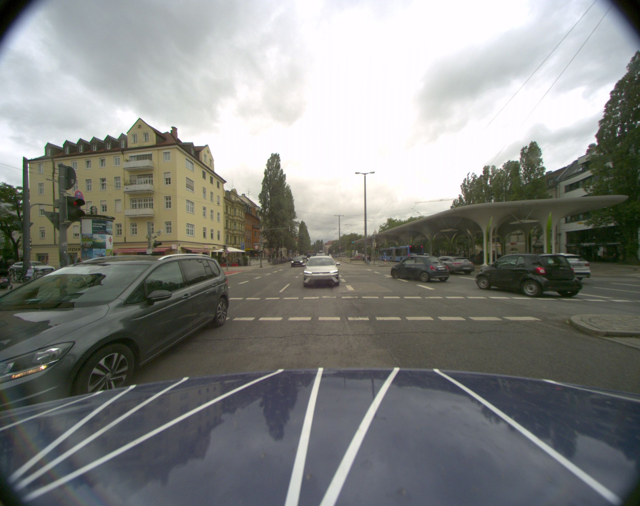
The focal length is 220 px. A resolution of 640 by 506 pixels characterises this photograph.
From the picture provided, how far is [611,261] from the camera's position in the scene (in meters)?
37.1

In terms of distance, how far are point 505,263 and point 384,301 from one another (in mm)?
5284

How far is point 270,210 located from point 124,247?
105ft

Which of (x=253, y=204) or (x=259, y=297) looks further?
(x=253, y=204)

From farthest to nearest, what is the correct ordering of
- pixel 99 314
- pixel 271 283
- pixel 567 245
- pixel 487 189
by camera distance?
1. pixel 487 189
2. pixel 567 245
3. pixel 271 283
4. pixel 99 314

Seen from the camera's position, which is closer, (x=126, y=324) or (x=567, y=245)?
(x=126, y=324)

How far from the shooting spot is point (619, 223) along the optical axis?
31.4 meters

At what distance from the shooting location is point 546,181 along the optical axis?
155ft

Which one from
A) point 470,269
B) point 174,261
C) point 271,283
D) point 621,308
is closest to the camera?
point 621,308

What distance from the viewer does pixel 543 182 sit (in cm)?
4636

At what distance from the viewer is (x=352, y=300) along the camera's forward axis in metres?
8.24

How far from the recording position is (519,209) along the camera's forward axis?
23.8m

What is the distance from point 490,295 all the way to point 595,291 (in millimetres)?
5869

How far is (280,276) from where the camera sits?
60.0 ft

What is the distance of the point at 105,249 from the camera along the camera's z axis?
13.2m

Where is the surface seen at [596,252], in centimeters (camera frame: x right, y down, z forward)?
(4891, -59, 3989)

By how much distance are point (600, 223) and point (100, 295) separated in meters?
52.7

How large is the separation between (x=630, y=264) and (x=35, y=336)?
5312 cm

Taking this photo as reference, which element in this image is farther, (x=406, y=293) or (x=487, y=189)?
(x=487, y=189)

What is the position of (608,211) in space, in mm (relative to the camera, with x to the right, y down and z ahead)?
(40369, -6114, 31578)

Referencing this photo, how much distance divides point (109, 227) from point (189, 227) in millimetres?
22729

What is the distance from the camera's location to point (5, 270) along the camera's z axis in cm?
1154

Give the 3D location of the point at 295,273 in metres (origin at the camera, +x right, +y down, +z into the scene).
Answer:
(-2.44, 1.67, 21.18)
